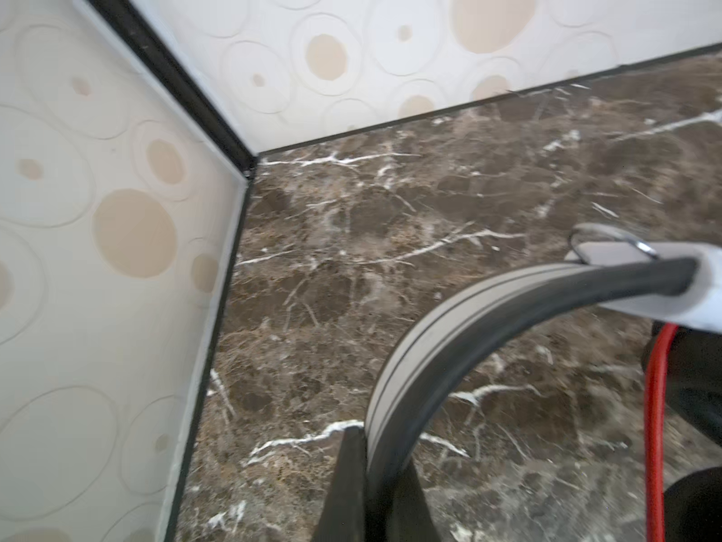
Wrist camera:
From where the picture was taken, the spot at pixel (235, 77) is about 18.0 inches away.
The additional distance from the camera to the spot at pixel (256, 180), beyond the spot at pixel (631, 461), is 11.0 inches.
From the lens, the spot at pixel (38, 309) is about 11.6 inches away.
Compared with the spot at pixel (49, 70), the spot at pixel (517, 82) is farther from the lens by 4.5 inches.
Measured point to point, the spot at pixel (235, 77) and the spot at pixel (400, 114) are 10.0 inches apart.
The depth at the spot at pixel (400, 114) is 19.4 inches.
The spot at pixel (49, 70) and the spot at pixel (38, 309) are 9.0 inches apart.
